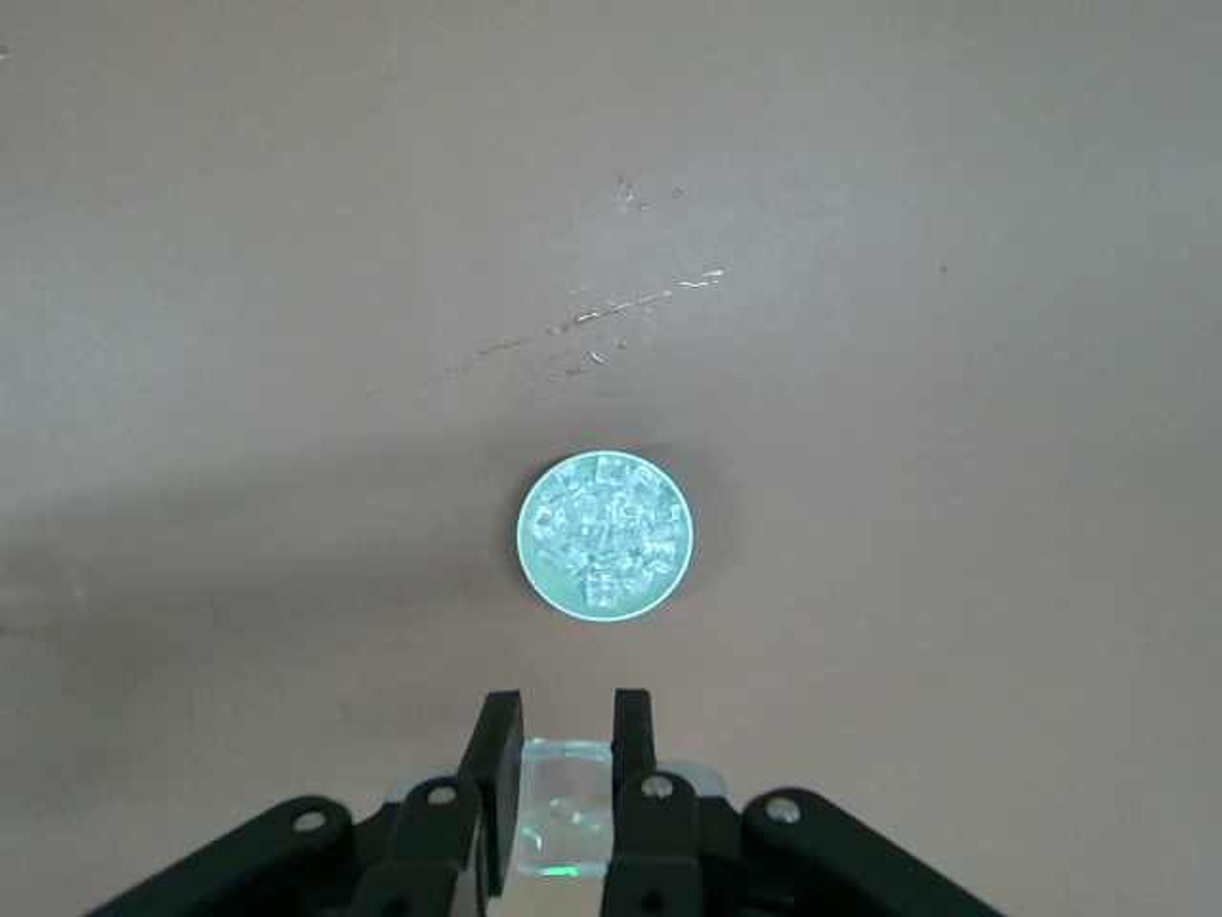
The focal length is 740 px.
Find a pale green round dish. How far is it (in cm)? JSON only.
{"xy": [642, 545], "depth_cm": 58.4}
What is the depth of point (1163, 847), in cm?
67.9
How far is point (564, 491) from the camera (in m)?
0.578
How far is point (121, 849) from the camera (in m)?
0.657
